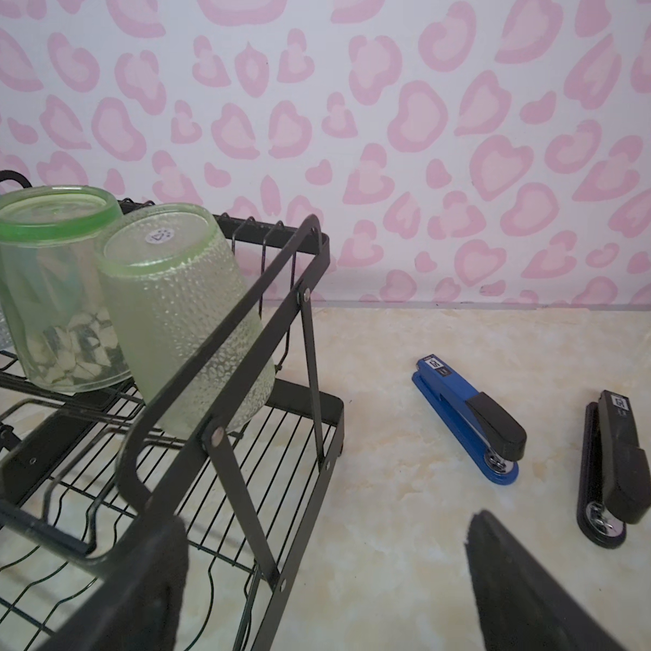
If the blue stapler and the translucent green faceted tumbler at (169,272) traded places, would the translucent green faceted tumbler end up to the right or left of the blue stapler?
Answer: right
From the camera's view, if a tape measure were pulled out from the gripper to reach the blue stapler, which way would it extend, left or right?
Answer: right
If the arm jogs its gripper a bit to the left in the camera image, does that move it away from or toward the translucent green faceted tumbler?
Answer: toward
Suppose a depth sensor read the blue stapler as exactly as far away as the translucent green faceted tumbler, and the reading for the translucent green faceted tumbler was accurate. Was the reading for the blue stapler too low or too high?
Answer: too low
